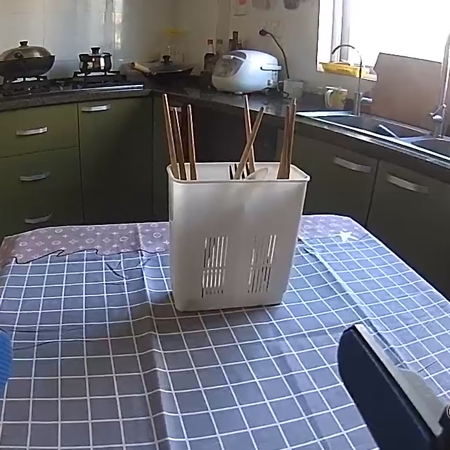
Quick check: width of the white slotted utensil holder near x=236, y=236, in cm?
13.8 centimeters.
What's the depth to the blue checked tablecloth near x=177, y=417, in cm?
31.0 centimeters.
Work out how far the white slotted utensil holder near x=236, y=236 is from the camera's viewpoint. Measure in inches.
16.2 inches.
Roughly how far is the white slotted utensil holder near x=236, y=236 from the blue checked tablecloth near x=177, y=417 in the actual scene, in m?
0.191 meters.
